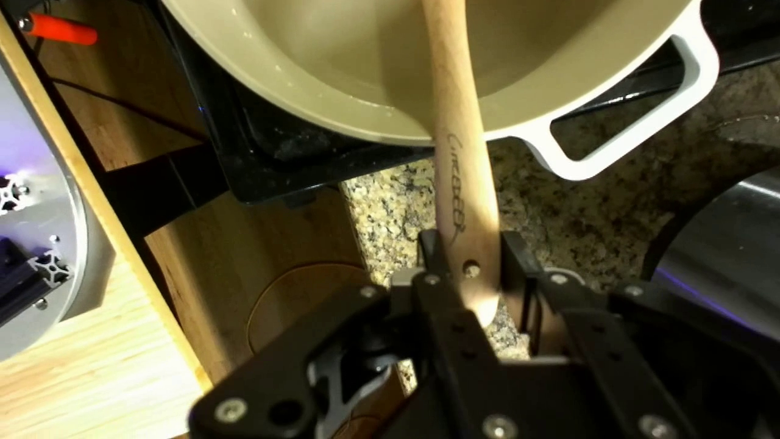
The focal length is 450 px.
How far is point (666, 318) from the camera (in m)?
0.11
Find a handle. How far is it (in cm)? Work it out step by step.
Position in the image: (467, 206)
Edge pixels: (434, 164), (488, 160)
Size in pixels = sqrt((488 - 434)^2 + (164 - 160)^2) = 54 px
Actual size: about 2.0 cm
Depth = focal length * actual size / size in pixels = 450 * 2.0 / 54 = 16.7 cm
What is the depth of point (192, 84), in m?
0.30
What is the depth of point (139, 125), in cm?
119.5
